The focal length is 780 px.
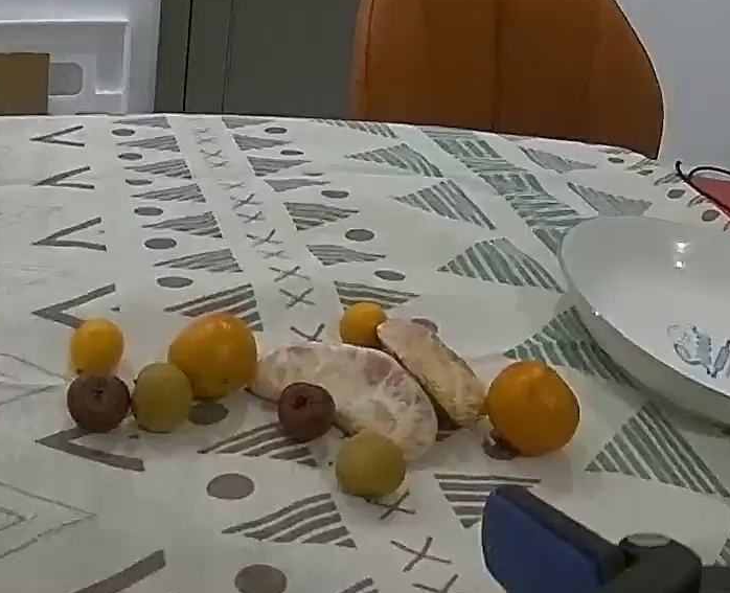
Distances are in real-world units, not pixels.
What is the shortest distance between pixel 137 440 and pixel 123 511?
0.139 feet

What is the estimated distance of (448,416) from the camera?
1.158 feet

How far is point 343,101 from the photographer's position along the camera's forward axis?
1.916 m

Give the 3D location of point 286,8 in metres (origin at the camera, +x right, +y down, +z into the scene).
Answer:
(-0.172, -0.684, 1.759)

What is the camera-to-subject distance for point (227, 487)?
29.0 cm

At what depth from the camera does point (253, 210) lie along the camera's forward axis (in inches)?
19.14

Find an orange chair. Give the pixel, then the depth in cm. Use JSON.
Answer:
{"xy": [500, 42], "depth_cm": 96.8}

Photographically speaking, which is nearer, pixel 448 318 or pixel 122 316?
pixel 122 316

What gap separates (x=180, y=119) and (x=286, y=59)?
4.195 feet

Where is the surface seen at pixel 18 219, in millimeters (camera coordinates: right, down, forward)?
(-208, -48, 436)

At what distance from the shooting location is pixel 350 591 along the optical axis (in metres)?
0.258

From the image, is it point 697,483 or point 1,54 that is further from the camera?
point 1,54

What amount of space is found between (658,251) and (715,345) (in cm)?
8.0

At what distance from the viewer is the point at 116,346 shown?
33.5 cm

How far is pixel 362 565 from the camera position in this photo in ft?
0.886

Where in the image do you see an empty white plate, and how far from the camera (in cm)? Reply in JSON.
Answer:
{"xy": [637, 280], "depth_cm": 48.5}

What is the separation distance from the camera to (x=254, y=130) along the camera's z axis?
0.621m

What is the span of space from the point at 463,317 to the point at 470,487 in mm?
130

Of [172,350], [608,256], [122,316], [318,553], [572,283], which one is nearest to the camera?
[318,553]
